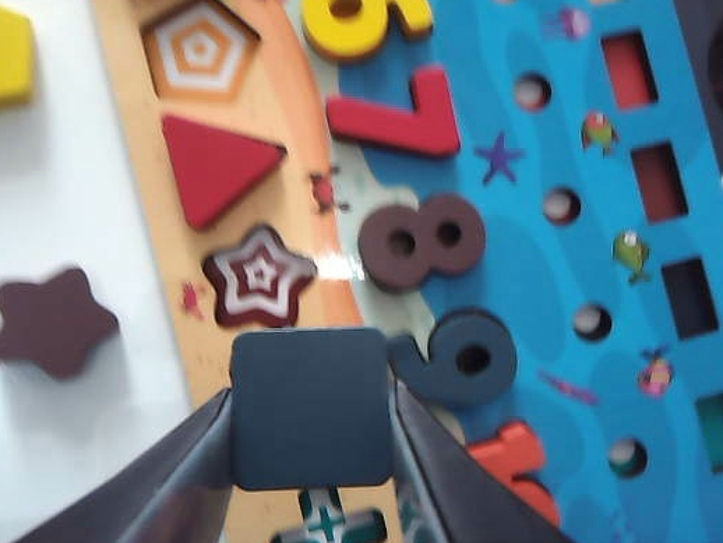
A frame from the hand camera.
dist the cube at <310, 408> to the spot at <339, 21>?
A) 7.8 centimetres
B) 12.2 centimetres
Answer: B
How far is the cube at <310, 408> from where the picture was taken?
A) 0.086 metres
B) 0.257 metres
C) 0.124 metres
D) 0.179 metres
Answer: C
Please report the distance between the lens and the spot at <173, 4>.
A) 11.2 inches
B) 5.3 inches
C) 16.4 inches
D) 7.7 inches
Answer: D
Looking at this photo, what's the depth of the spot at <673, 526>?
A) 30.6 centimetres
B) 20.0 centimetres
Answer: B
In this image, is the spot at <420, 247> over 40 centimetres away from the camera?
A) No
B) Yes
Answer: A
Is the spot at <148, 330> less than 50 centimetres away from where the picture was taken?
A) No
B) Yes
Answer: B
